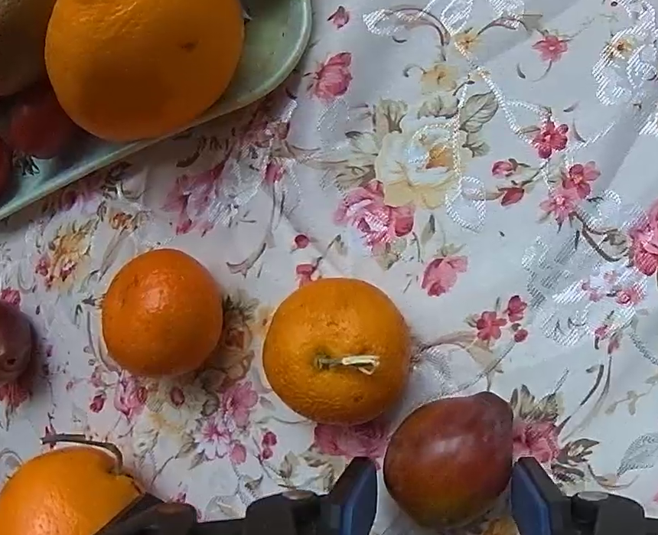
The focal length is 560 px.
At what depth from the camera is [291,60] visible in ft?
0.591

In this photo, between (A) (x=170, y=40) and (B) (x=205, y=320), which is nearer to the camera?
(A) (x=170, y=40)

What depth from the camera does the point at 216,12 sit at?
0.516 feet

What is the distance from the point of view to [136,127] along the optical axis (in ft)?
0.557

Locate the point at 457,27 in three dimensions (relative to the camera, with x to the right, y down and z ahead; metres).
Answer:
(0.039, -0.080, 0.174)

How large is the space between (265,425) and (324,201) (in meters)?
0.076

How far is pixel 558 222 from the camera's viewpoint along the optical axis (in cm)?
15.9

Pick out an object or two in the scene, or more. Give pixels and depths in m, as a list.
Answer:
- reddish pear-shaped fruit (449,457): 0.141 m

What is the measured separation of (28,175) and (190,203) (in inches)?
3.49

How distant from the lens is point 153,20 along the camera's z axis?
144 millimetres

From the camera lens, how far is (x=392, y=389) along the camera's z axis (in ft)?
0.492

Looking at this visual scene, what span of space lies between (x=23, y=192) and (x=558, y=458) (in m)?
0.233

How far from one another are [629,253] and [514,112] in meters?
0.056

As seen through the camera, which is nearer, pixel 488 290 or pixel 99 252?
pixel 488 290

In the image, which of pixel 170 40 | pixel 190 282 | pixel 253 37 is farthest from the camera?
pixel 253 37

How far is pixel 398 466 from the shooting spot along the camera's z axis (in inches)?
5.80

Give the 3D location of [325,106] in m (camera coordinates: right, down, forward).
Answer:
(-0.002, -0.051, 0.178)

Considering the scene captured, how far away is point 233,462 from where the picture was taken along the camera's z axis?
18.7cm
